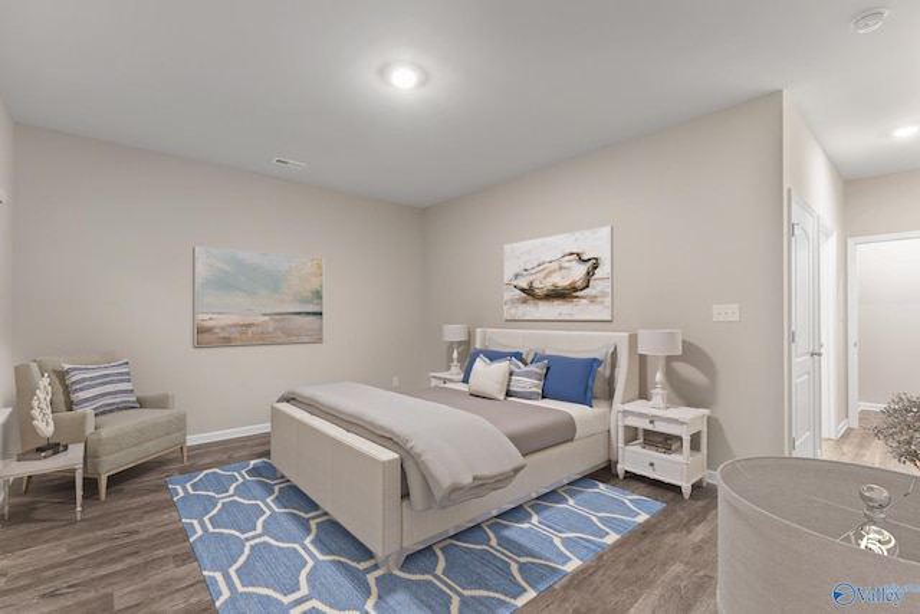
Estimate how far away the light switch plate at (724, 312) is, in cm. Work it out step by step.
Opposite edges: (712, 312), (739, 312)
Physical size: about 19.6 cm
Size in pixels = 739 - 712 = 27 px
Focal length: about 440 px
Depth = focal length * physical size / size in pixels = 440 * 19.6 / 27 = 319.4 cm
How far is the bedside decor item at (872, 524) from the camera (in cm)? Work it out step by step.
Opposite edges: (874, 484), (874, 552)
Physical size: about 9.4 cm
Size in pixels = 552 - 484 = 68 px
Depth = focal length * physical size / size in pixels = 440 * 9.4 / 68 = 60.8 cm
